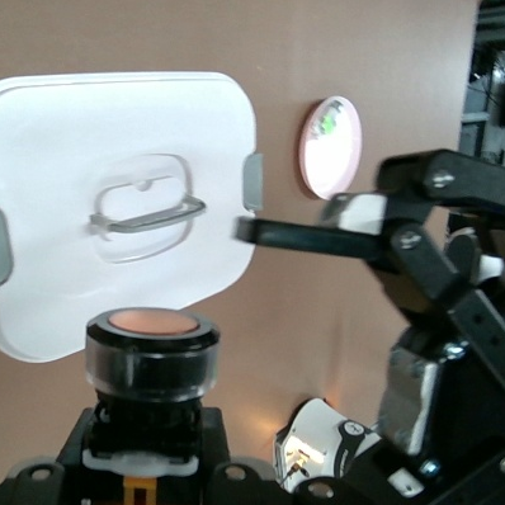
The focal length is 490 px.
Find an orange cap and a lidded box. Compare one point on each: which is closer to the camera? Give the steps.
Orange cap: pixel (151, 322), depth ≈ 13.6 cm
Lidded box: pixel (88, 122), depth ≈ 40.4 cm
Depths: 13.6 < 40.4
Closer to the camera: orange cap
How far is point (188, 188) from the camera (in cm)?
49.7
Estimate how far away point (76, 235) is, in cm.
42.0
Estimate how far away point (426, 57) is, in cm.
109.5
